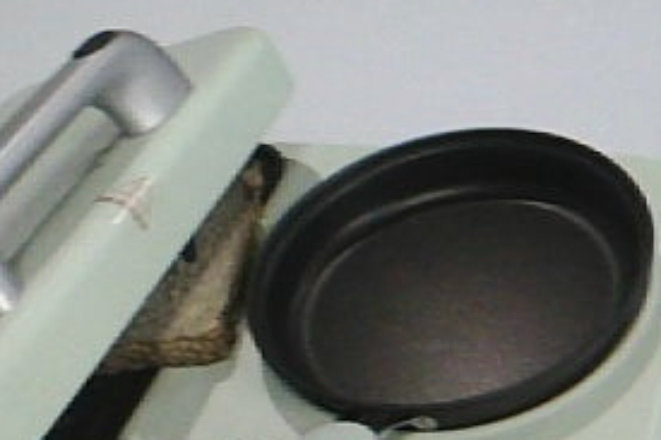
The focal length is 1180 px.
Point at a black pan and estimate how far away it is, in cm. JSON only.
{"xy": [462, 272], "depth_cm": 49.7}
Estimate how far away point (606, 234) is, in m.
0.492
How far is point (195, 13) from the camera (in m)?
0.803
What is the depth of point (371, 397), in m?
0.445
